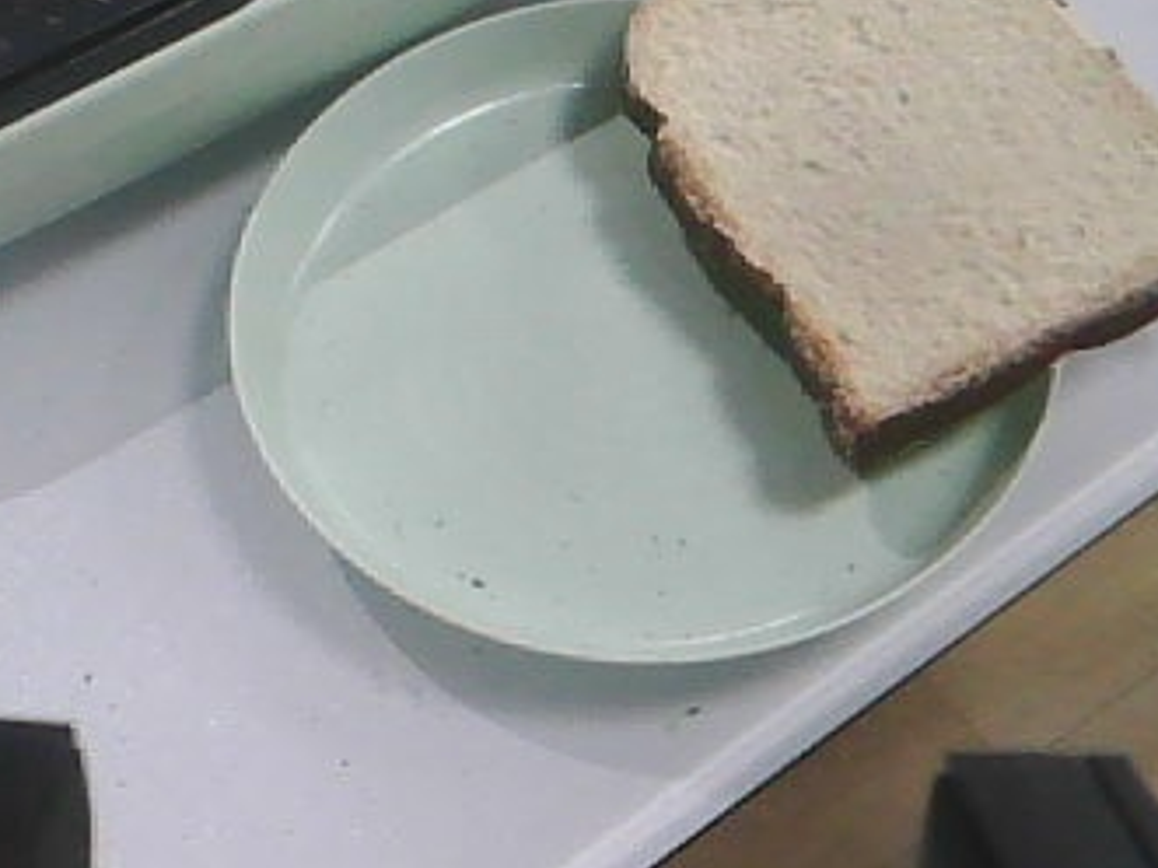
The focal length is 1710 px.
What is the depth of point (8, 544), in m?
0.378
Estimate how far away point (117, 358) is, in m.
0.403
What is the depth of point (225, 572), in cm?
37.3
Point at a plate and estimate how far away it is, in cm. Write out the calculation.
Location: (505, 393)
Edges: (312, 126), (860, 615)
Apparent span = √((860 − 312)² + (615 − 126)²) = 734 px
Actual span ≈ 17.1 cm
Distance = focal length × actual span / apparent span = 1710 × 17.1 / 734 = 39.8 cm
